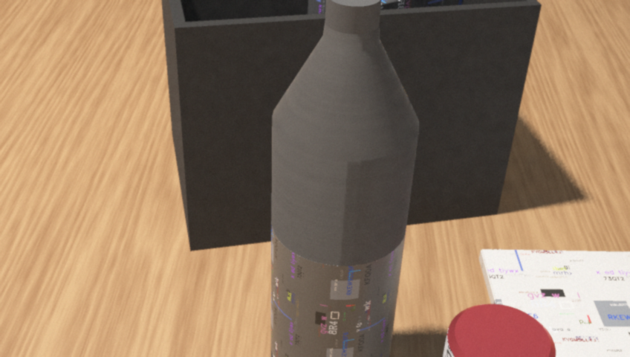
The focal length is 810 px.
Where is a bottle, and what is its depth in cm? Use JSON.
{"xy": [340, 193], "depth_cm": 46.0}
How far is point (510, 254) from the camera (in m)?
0.727
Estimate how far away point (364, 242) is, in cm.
48.3
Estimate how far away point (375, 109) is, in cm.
44.6
